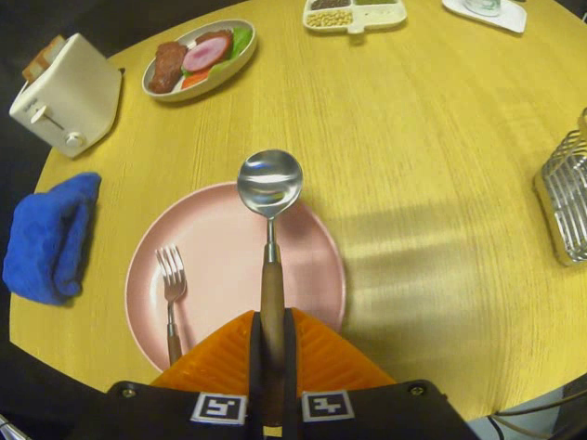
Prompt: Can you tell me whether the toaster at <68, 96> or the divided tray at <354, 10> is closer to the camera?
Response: It's the toaster.

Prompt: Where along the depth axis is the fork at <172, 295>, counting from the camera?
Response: 22.9 cm.

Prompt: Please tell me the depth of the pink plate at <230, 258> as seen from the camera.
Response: I'd say 23.5 cm.

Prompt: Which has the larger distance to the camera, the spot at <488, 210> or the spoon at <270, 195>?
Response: The spot at <488, 210>, by depth.

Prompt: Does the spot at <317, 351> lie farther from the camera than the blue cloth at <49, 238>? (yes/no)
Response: No.

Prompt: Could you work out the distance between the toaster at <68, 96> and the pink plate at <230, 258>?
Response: Estimated: 32.8 cm.

